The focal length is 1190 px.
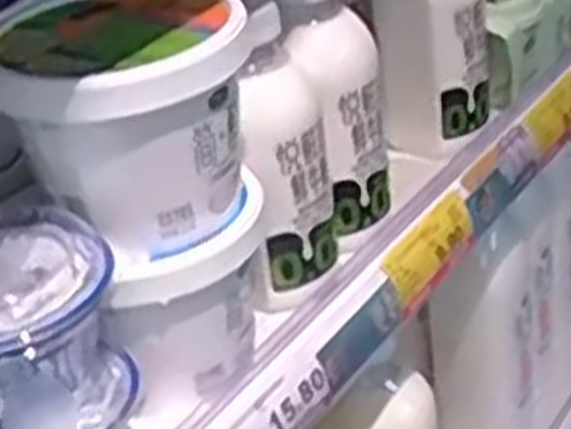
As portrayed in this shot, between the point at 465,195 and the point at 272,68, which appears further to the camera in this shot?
the point at 465,195

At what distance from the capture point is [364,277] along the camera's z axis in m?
0.660

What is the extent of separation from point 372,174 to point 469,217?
100 mm

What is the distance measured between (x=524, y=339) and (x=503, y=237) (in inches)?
3.53

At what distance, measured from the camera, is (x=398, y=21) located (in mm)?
724

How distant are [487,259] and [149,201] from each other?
0.422m

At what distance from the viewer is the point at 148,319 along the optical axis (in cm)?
53.3

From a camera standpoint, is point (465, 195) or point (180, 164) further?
point (465, 195)

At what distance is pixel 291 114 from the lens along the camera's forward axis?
590mm

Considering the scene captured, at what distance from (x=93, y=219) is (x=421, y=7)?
0.274m

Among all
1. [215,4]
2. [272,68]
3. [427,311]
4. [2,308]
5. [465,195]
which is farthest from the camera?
[427,311]

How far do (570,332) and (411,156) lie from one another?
0.413m

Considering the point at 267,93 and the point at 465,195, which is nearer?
the point at 267,93

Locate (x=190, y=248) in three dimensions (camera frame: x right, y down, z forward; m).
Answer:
(-0.042, 0.015, 0.534)

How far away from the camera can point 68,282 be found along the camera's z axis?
484 mm

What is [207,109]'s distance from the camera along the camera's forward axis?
19.69 inches

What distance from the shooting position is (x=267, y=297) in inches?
24.40

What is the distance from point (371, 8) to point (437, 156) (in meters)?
0.102

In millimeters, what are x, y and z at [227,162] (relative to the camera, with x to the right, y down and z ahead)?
(-26, -23, 534)

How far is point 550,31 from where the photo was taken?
2.687ft

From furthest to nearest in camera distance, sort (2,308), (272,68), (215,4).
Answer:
1. (272,68)
2. (215,4)
3. (2,308)

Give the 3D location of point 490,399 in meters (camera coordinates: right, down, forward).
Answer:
(0.164, 0.148, 0.942)

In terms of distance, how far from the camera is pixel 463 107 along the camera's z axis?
2.419ft
